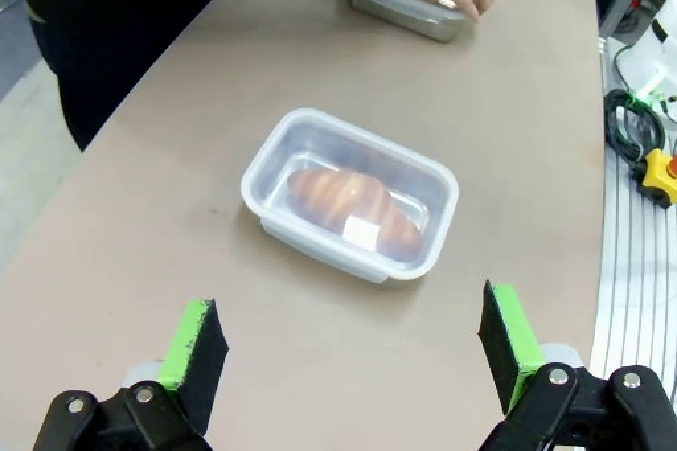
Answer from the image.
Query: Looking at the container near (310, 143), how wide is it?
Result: 138 millimeters
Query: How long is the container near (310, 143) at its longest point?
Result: 197 millimeters
